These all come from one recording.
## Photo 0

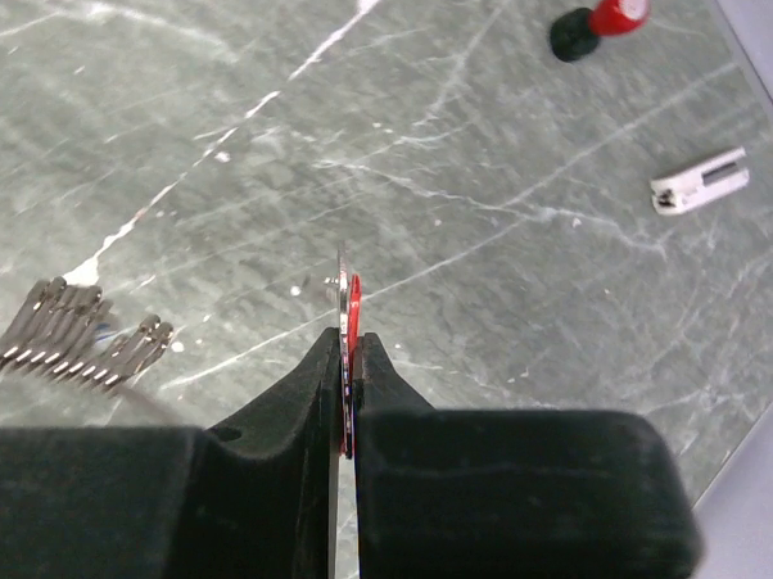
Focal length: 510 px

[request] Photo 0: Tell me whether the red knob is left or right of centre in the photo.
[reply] right
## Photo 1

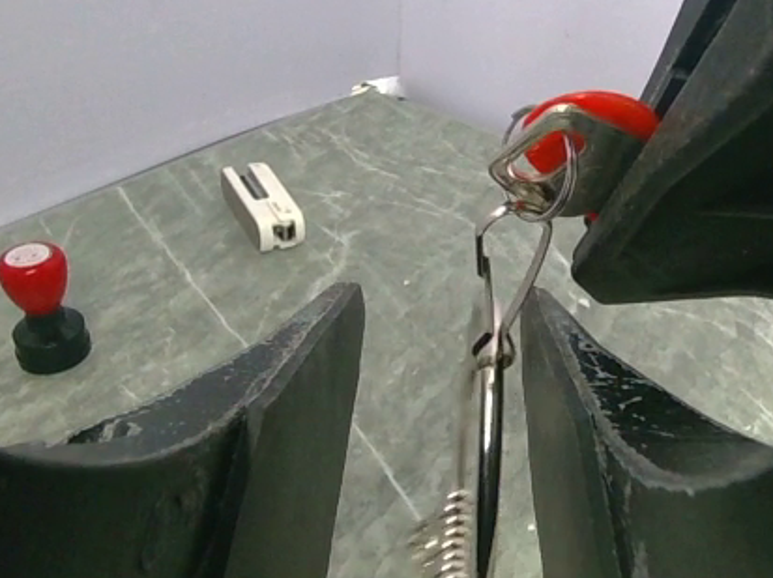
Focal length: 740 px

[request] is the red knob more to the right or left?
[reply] left
